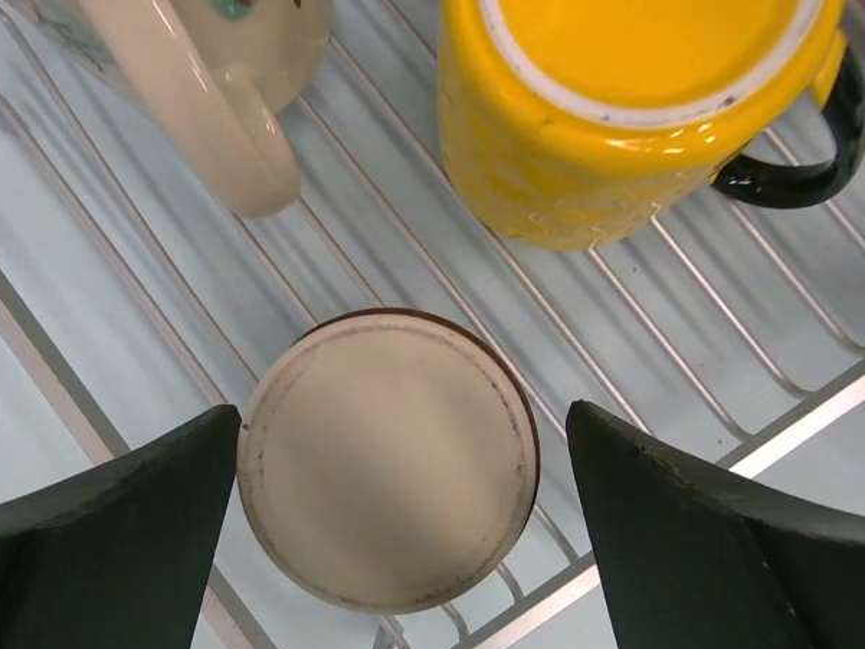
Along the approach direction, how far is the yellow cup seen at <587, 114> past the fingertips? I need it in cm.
3cm

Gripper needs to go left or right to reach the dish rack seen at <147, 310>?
left

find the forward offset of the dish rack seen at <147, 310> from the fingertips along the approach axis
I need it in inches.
4in

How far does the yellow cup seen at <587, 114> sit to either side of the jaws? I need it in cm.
right by 4cm

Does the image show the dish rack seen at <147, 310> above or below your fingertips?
above

